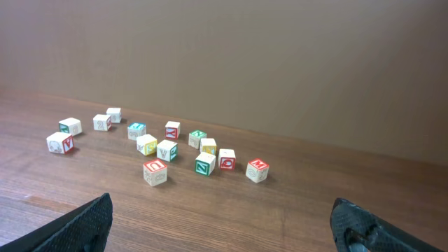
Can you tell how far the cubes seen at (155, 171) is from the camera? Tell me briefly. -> 37.6 centimetres or so.
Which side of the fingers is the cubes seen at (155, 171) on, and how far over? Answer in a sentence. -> It's 11.2 centimetres left.
